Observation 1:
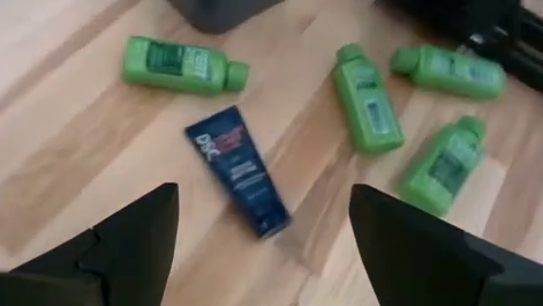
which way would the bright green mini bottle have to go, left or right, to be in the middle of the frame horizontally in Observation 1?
right
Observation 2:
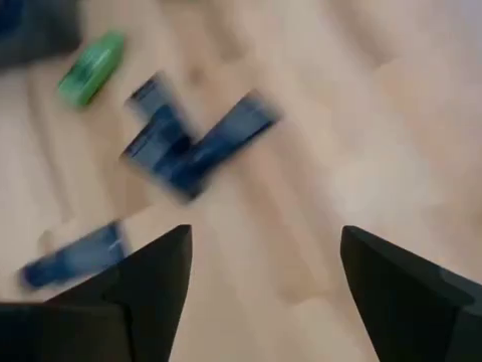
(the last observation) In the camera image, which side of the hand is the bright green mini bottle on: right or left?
left
